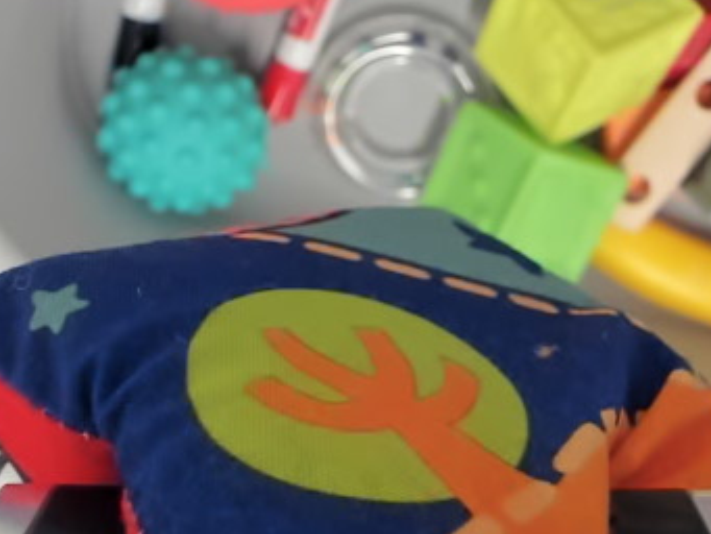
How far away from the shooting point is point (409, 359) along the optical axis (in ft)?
0.35

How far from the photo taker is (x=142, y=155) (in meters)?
0.41

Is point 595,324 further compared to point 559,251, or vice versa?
point 559,251

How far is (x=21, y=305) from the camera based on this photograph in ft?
0.37

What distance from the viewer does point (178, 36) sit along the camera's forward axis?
461 millimetres

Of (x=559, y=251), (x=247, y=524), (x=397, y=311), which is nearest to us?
(x=247, y=524)

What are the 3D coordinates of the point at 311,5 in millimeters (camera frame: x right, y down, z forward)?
(-18, -109, 438)

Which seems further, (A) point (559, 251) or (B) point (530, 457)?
(A) point (559, 251)

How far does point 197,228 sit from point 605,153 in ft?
0.58

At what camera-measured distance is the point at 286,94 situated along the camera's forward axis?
45.5 cm

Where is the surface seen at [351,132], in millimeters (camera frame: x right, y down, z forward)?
(-2, -60, 472)

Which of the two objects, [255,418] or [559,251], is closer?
[255,418]

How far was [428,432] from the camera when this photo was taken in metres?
0.10

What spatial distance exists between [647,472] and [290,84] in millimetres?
360

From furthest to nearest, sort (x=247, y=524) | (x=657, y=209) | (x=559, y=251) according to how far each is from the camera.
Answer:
(x=657, y=209) → (x=559, y=251) → (x=247, y=524)

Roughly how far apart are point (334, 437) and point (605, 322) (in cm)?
3.9

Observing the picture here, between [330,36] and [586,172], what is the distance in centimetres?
12.8

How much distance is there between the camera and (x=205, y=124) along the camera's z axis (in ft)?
1.35

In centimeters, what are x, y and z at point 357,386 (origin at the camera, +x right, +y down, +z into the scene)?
(0.0, 1.2, 10.4)

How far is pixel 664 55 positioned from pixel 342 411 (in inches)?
13.42

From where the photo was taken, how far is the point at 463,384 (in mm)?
106

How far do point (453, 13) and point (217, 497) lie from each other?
390mm

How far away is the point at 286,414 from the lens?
3.92 inches
